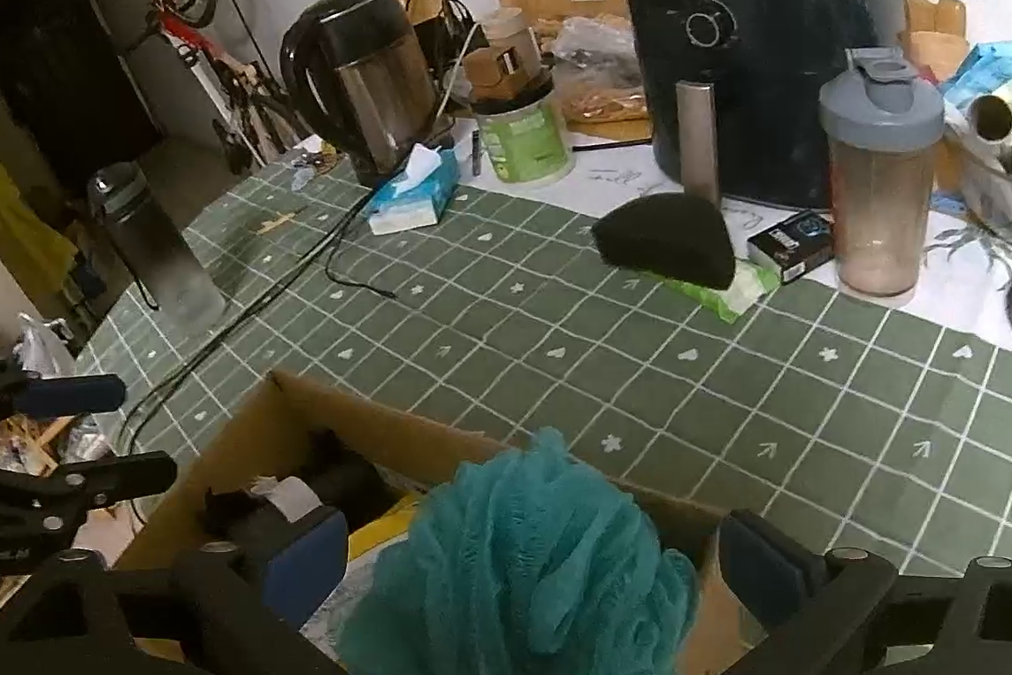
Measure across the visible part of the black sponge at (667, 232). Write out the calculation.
True span ≈ 6.9 cm
Endpoints: (658, 274), (676, 192)
Span in pixels = √((676 − 658)² + (274 − 192)²) = 84 px
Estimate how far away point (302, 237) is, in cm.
80.3
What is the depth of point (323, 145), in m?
0.998
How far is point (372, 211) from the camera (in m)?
0.729
